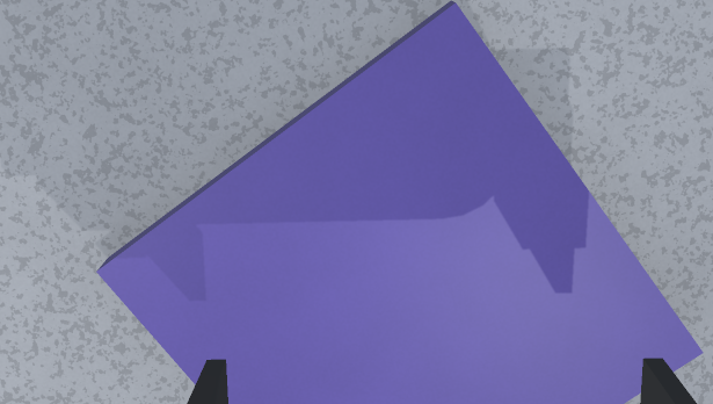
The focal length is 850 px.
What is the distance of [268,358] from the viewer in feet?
0.678

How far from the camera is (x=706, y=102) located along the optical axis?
199 millimetres

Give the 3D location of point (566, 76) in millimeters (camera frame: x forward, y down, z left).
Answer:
(197, -29, -49)

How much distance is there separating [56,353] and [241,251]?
59 millimetres

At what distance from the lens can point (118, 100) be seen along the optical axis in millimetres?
199

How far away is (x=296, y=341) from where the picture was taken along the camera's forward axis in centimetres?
20.5

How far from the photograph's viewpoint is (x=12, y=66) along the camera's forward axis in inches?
7.76

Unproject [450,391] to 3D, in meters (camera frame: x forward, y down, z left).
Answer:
(0.209, 0.046, -0.023)

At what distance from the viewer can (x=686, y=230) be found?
20.8 cm

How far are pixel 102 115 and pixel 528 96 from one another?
10.1 centimetres

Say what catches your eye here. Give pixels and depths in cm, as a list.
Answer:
- tile (405, 269): 20.0 cm

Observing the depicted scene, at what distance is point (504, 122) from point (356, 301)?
0.055 meters

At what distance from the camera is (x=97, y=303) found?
0.701ft

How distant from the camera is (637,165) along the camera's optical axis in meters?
0.203
